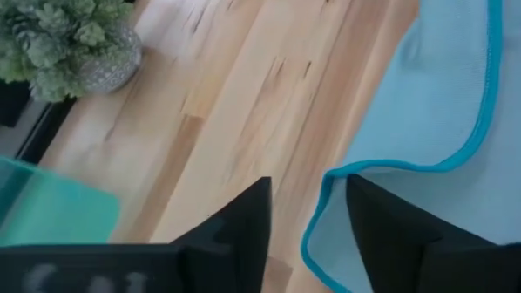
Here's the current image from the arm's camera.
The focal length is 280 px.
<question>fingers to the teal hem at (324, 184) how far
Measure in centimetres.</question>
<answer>approximately 9.8 centimeters</answer>
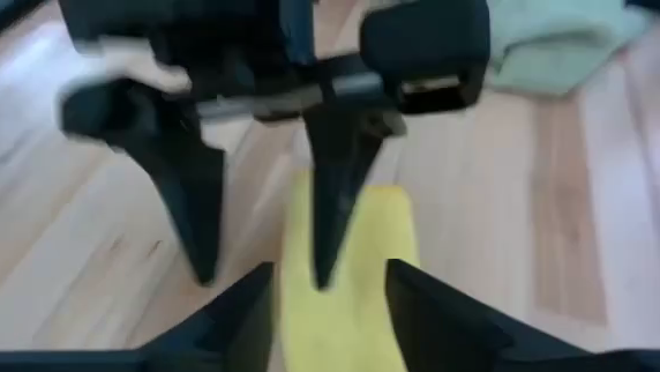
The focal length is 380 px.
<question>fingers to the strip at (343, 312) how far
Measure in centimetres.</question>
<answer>approximately 11.6 centimeters</answer>
